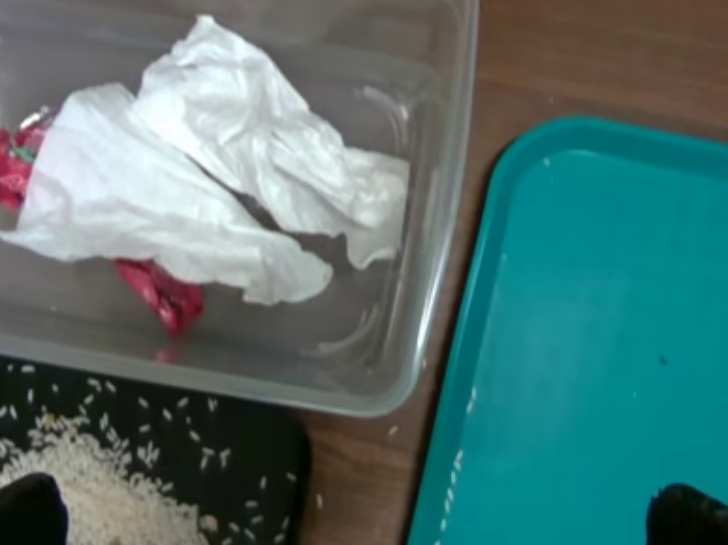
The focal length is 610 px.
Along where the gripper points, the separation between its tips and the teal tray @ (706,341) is 210 millimeters.
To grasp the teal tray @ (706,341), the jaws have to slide right.
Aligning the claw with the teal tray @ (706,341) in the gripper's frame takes 185 millimeters right and 94 millimeters down.
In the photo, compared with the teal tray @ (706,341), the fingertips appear lower.
